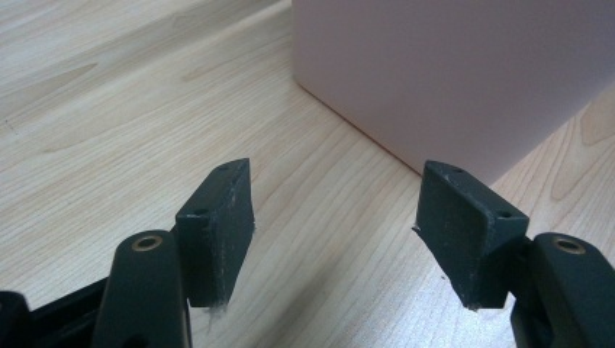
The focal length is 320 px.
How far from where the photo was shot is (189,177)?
176 mm

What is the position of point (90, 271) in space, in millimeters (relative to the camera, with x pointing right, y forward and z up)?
(-100, 144, -45)

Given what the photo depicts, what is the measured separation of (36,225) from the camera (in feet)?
0.507

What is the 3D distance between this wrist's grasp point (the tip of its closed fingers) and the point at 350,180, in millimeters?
71

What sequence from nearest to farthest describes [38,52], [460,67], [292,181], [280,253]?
1. [460,67]
2. [280,253]
3. [292,181]
4. [38,52]

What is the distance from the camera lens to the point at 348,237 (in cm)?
16.4

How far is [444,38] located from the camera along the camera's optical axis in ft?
0.418

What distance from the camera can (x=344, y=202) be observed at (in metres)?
0.174

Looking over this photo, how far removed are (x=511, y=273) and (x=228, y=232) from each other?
70 millimetres

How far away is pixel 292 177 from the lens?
0.593 feet

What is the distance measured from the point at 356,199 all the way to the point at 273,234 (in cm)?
5.0

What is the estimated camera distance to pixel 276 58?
9.22 inches

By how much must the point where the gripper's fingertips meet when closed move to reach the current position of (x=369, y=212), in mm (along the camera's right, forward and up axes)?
(24, 59, -13)

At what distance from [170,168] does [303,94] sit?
0.099 m

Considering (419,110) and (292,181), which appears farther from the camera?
(292,181)

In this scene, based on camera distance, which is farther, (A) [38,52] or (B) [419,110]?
(A) [38,52]

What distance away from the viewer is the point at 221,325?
137 mm

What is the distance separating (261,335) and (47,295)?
9.6 cm

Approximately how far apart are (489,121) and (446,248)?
76 millimetres

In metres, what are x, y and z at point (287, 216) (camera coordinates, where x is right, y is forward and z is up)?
(-0.010, 0.167, -0.023)

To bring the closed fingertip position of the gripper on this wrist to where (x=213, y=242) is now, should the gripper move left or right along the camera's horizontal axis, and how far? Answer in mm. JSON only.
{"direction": "left", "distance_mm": 31}

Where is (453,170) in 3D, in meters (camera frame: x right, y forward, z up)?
(0.045, 0.097, 0.001)

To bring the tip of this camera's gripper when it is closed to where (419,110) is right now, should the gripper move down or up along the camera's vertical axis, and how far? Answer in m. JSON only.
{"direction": "up", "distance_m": 0.040}

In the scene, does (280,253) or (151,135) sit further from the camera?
(151,135)

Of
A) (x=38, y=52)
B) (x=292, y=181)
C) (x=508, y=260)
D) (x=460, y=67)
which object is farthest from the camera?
(x=38, y=52)

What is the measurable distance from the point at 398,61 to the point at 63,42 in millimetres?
239

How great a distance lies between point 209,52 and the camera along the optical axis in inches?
9.17
